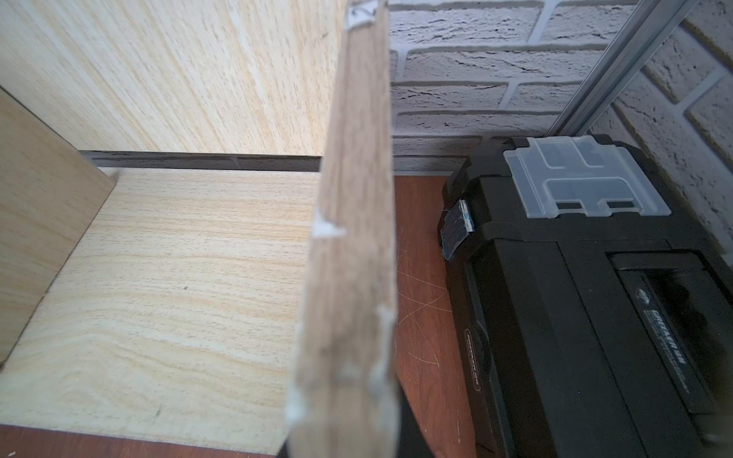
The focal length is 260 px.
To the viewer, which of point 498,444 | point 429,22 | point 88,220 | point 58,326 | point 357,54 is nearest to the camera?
point 357,54

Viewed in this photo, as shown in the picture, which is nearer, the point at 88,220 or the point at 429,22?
the point at 88,220

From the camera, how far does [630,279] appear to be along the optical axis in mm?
211

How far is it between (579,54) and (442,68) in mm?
176

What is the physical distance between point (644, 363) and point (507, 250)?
0.362 ft

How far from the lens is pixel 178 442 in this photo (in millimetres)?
111

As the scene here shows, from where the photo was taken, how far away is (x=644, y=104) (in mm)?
310

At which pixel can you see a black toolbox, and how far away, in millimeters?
(594, 277), 212 millimeters

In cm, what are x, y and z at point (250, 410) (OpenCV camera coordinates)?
(-4.8, 7.7, 11.6)

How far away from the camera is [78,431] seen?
0.11m

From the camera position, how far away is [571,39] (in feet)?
1.07

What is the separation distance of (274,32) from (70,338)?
0.564ft

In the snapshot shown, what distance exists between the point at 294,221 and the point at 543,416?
21.4 centimetres

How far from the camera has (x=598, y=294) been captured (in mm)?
205

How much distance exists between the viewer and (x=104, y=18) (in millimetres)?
93

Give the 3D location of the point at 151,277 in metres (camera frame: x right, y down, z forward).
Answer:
(-0.116, 0.027, 0.145)

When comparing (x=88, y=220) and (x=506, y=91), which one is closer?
(x=88, y=220)

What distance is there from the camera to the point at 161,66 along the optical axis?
0.10 m
